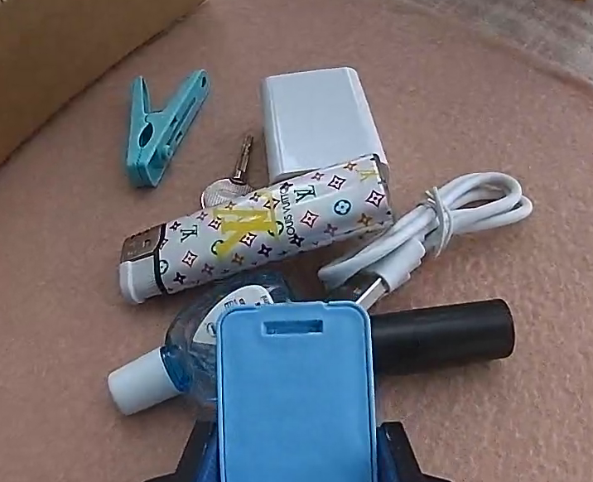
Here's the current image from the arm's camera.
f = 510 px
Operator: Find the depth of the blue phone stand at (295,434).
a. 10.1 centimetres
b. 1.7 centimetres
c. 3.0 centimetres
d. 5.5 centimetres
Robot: a.
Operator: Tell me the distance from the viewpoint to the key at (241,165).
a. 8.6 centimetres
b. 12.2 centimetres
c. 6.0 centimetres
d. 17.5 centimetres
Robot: d.
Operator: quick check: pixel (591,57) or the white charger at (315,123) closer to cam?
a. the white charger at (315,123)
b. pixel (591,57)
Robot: a.
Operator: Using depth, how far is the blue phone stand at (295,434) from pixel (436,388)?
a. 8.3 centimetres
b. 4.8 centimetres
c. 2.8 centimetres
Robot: b.
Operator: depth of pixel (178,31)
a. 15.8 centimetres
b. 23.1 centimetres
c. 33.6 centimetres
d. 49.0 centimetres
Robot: b.
